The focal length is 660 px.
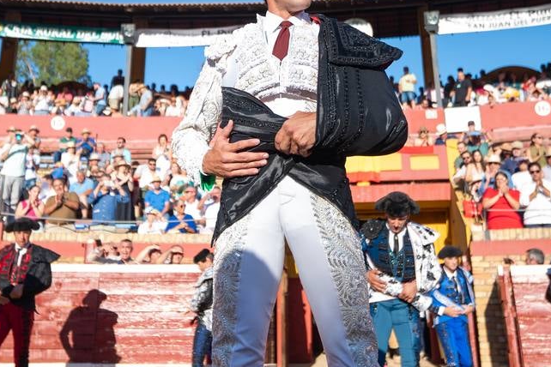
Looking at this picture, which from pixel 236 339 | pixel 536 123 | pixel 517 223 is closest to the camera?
pixel 236 339

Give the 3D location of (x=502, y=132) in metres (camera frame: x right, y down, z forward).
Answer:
(6.54, -1.48, 18.91)

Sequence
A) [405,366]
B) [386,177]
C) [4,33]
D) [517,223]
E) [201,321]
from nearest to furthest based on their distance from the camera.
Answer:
[405,366] → [201,321] → [517,223] → [386,177] → [4,33]

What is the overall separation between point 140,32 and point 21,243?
17.5 meters

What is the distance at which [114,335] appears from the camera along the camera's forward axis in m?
8.67

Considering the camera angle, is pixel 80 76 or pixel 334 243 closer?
pixel 334 243

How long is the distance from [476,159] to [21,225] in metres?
8.99

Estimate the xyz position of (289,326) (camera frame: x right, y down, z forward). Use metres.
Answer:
(0.25, 2.50, 11.59)

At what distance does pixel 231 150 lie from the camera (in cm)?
225

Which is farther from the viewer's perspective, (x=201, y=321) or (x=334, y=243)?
(x=201, y=321)

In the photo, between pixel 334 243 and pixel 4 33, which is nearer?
pixel 334 243

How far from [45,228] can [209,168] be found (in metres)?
10.8

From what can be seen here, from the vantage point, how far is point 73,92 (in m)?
25.6

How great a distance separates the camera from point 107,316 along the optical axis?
28.6 feet

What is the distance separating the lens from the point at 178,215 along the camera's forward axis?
12.5 m

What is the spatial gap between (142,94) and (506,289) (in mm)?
15514

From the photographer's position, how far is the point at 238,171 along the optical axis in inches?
88.4

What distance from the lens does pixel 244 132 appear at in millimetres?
2346

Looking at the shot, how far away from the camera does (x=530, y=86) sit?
20.6 metres

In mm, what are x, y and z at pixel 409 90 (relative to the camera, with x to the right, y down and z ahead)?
(4188, -2915, 20433)

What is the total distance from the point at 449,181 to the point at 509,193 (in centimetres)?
271

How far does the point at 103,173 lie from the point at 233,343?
40.5 feet

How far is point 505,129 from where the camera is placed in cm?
1896
